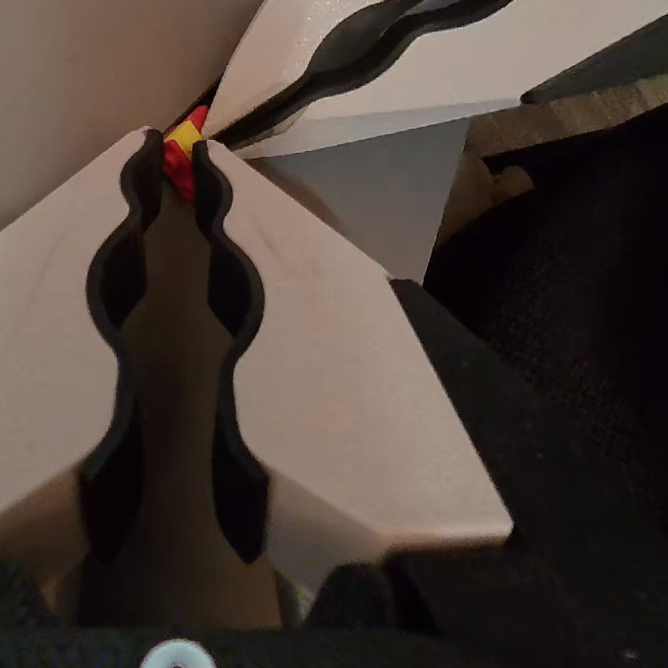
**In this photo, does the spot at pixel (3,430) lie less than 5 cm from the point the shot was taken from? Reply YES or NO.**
NO

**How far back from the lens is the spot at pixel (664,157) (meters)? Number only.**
0.301

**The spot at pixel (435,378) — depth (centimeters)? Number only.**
8.7

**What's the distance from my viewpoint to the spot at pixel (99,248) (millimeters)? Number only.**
94

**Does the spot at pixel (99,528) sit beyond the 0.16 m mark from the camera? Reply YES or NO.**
NO

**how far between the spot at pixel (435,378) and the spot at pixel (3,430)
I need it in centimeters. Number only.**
4.9

